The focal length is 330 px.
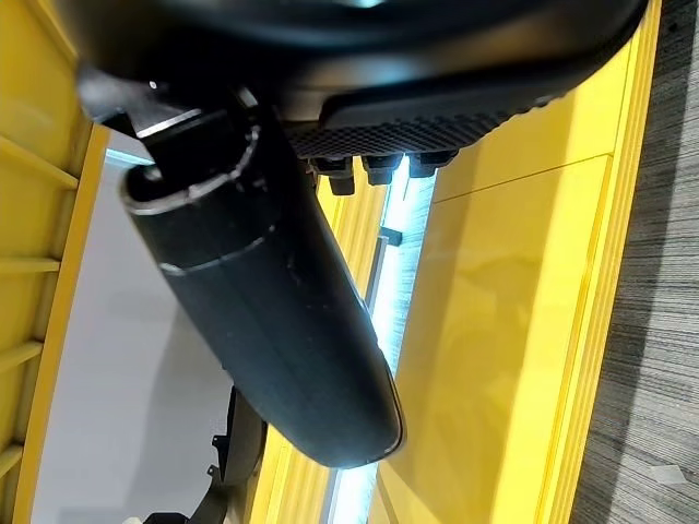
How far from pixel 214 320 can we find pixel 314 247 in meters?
0.02

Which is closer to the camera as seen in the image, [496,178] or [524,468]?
[524,468]

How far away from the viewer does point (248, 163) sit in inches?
2.05

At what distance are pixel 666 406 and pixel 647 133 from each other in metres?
0.45

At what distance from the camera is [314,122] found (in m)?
0.06

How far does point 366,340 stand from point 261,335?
24mm

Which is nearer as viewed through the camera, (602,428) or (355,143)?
(355,143)

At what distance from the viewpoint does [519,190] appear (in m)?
0.58

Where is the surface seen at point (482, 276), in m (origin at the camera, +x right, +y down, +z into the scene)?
(0.256, 0.011, 0.627)

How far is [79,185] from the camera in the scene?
1.829ft

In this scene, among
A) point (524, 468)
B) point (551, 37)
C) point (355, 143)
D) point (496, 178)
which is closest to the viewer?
point (551, 37)

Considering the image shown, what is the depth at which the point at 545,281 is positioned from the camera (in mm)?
493

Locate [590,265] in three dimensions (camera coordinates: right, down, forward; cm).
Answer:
(32.4, -0.7, 44.0)

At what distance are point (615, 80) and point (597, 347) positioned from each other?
37.5 centimetres

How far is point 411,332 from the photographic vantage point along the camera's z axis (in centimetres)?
82.9

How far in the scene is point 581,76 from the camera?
5.2cm

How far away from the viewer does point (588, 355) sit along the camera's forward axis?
1.371 ft

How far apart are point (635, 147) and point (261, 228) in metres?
0.61

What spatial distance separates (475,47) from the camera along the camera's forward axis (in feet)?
0.16

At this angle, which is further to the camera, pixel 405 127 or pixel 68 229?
pixel 68 229

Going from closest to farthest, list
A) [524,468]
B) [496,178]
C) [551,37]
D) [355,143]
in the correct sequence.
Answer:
[551,37], [355,143], [524,468], [496,178]

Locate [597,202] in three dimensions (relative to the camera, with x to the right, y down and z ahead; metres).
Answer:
(0.339, -0.093, 0.446)

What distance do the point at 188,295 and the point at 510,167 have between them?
68.3 centimetres
